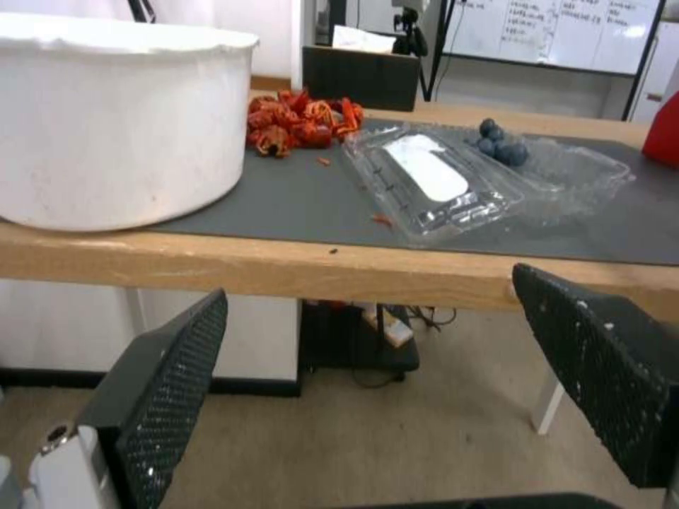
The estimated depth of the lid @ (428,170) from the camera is 29.4cm.
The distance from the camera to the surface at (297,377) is 114.4cm.
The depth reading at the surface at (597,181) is 28.9cm.
